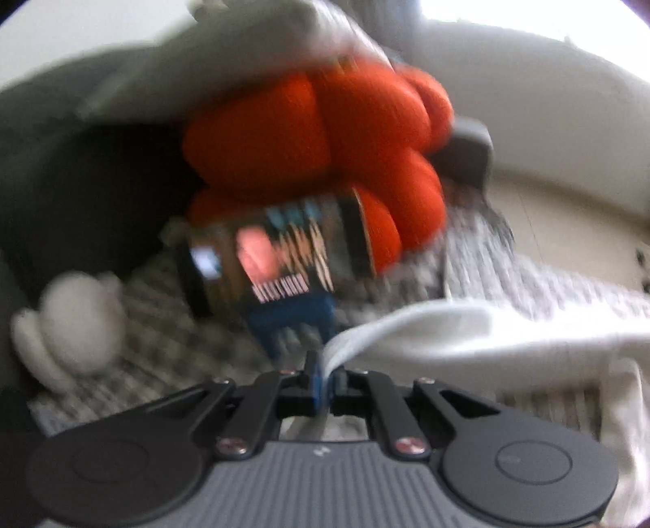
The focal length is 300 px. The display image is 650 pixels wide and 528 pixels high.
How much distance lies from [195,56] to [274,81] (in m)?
0.090

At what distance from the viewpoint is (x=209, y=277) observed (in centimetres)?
23.9

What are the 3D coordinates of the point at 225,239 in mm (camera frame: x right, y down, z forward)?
(-77, -37, 235)

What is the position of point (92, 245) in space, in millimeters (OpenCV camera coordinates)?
(-324, -57, 339)

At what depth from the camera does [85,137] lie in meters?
0.305

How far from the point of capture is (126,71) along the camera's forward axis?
0.249 metres

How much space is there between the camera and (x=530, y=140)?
143.8 centimetres

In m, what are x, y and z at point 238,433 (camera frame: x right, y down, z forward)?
(-0.020, 0.036, 0.067)

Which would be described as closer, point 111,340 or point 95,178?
point 111,340

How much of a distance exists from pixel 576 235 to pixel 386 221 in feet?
4.915

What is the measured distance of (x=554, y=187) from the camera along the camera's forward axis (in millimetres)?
1532

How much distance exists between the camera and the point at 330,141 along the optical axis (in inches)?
10.49

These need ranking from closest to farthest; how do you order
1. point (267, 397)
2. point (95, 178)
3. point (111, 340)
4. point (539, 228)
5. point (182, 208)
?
1. point (267, 397)
2. point (111, 340)
3. point (95, 178)
4. point (182, 208)
5. point (539, 228)

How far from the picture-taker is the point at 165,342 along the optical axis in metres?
0.284

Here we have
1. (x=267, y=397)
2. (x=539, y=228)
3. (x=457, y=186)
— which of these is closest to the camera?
(x=267, y=397)

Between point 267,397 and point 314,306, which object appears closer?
point 267,397

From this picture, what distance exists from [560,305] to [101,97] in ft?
2.075

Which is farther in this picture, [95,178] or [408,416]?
[95,178]

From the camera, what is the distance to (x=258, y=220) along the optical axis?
9.35 inches

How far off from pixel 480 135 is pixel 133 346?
2.018ft

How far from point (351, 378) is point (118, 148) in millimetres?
454

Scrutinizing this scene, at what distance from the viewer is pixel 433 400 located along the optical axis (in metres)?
0.082

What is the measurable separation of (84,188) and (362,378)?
443mm
